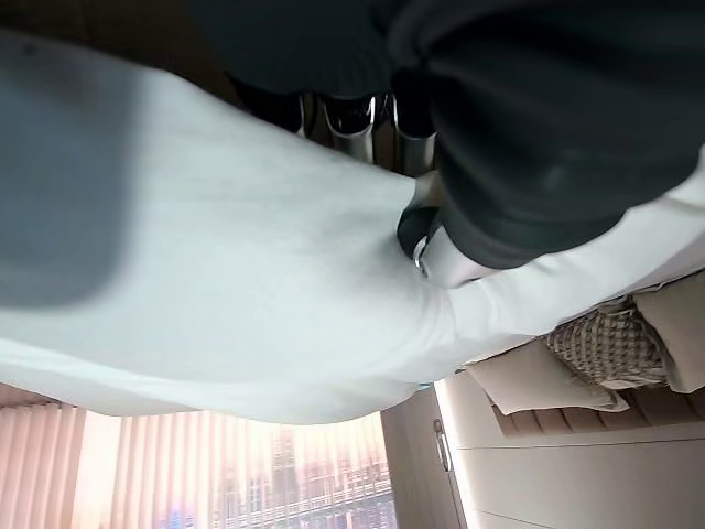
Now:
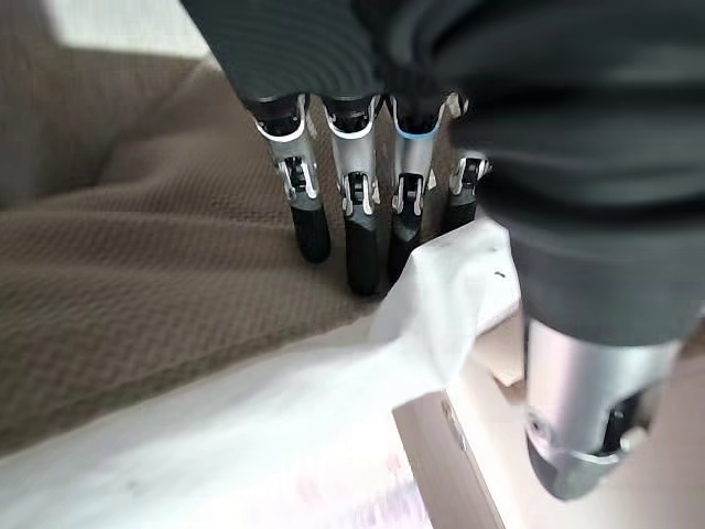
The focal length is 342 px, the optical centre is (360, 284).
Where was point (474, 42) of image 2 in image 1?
on the gripper
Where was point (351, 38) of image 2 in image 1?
on the gripper
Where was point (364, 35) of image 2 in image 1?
on the gripper
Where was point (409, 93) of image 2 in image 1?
on the gripper
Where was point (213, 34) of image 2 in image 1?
on the gripper
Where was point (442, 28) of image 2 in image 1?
on the gripper
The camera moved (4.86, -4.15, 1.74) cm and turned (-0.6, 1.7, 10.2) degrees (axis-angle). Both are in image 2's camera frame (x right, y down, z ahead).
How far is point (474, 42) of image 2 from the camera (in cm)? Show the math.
Same point in image 1: it moves with the camera, so can't triangulate
Depth by eye: about 6.7 cm
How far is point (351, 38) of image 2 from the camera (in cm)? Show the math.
Same point in image 1: it moves with the camera, so can't triangulate
Depth by eye: about 7.9 cm
